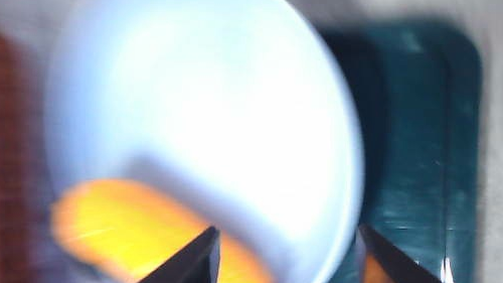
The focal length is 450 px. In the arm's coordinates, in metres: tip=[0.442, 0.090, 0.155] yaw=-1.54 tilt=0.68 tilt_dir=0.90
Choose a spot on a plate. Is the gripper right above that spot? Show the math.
Plate: at (209, 93)
Going straight down, the gripper lands at: (413, 202)
Gap right in the picture ~ -0.120 m
Gap up in the picture ~ 0.060 m
Picture right, in the arm's axes = (cos(yaw), sin(yaw)) = (cos(-1.54), sin(-1.54)) = (0.031, -1.000)
Picture up, in the arm's axes = (-sin(yaw), cos(yaw)) = (1.000, 0.031)
Move = gap right * picture right + gap up * picture up = -0.120 * (0.031, -1.000) + 0.060 * (1.000, 0.031) = (0.056, 0.122) m
Target = tip + move = (0.442, 0.090) + (0.056, 0.122) = (0.498, 0.212) m
Length of the move = sqrt(0.056**2 + 0.122**2) = 0.134 m
Lined up (within 0.02 m)? 0.134 >= 0.02, so no
